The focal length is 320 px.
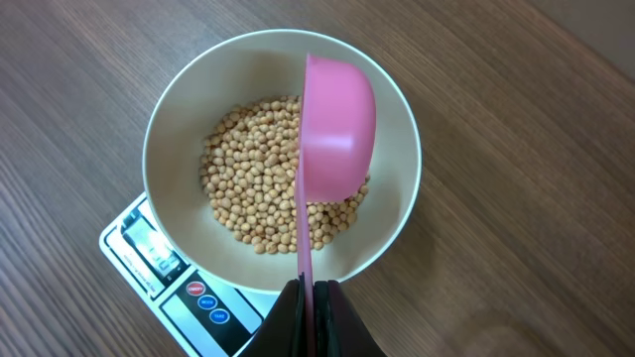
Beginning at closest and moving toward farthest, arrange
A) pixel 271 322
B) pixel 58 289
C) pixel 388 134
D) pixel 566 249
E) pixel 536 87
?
pixel 271 322, pixel 388 134, pixel 58 289, pixel 566 249, pixel 536 87

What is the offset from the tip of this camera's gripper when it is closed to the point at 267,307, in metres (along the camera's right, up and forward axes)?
(-0.036, -0.065, 0.152)

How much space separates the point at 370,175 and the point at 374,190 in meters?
0.016

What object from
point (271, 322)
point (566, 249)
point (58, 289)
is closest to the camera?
point (271, 322)

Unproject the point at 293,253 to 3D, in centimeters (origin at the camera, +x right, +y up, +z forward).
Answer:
(-1.5, -5.6, 23.7)

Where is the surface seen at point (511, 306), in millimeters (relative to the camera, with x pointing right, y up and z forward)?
(170, -111, 274)

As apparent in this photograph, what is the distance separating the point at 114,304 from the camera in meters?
0.263

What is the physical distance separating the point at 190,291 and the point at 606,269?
1.182ft

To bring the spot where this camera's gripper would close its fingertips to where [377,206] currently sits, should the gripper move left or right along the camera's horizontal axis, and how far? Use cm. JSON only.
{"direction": "right", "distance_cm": 4.5}

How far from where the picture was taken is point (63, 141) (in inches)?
11.64

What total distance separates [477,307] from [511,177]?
12.5cm

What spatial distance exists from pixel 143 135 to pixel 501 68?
1.194ft

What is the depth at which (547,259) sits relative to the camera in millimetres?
285

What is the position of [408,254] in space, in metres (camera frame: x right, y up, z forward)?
(0.083, -0.067, 0.282)

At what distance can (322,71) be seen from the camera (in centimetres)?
13.8

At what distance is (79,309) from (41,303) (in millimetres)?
32

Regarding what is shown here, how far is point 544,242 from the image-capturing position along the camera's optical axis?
289 mm

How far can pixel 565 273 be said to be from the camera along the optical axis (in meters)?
0.283

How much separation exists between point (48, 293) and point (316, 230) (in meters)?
0.231

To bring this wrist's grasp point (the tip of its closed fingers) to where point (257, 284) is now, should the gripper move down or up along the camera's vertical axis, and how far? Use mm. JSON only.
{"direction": "down", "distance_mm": 25}

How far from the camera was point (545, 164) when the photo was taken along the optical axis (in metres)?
0.308

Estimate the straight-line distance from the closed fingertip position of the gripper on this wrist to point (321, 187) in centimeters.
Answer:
5.6

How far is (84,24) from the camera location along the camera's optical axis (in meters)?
0.327

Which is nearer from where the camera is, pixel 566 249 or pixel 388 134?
pixel 388 134

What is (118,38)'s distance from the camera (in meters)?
0.324

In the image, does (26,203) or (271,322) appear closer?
(271,322)

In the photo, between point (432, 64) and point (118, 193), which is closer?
point (118, 193)
